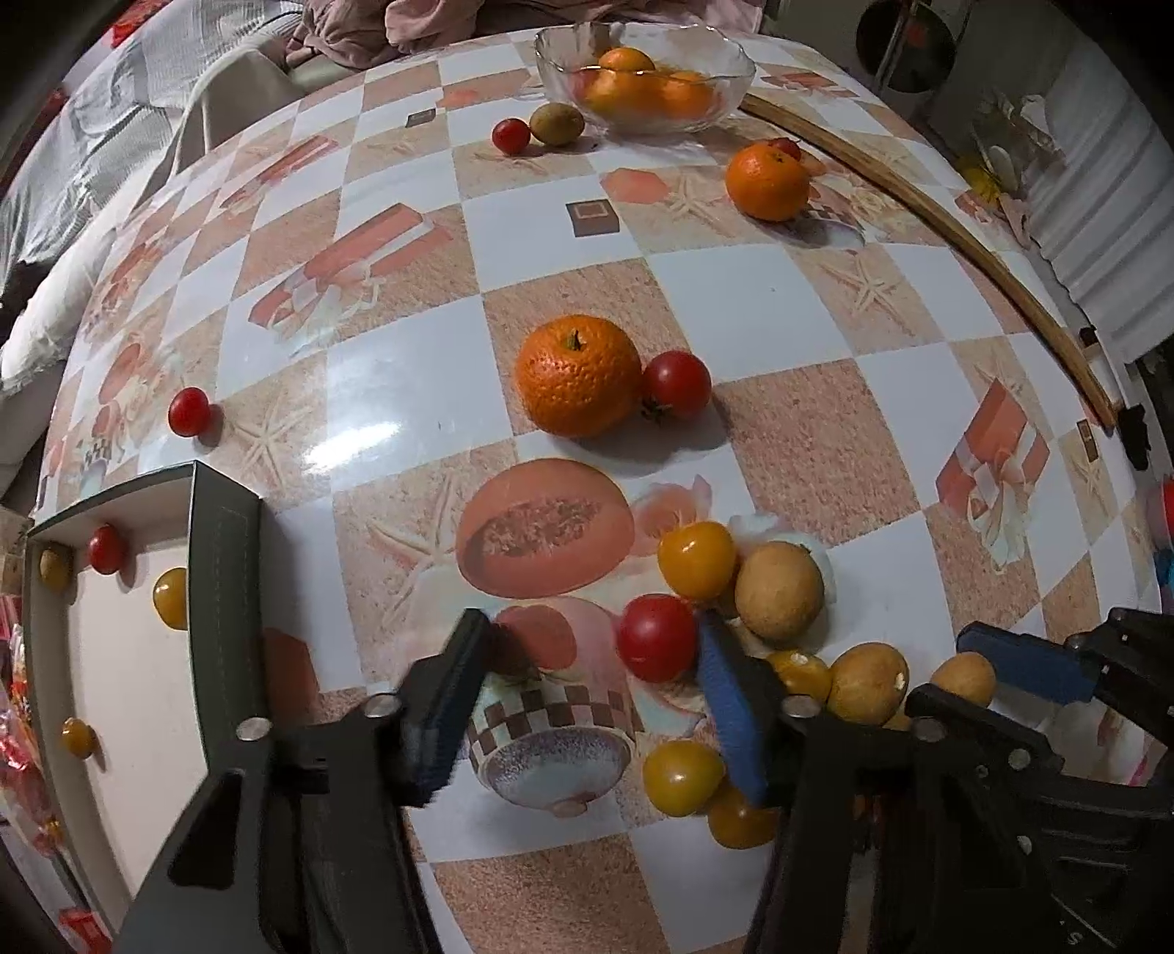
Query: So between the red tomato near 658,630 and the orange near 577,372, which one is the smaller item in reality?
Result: the red tomato
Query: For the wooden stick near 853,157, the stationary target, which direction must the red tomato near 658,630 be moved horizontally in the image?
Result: right
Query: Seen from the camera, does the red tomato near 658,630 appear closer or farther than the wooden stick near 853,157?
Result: closer
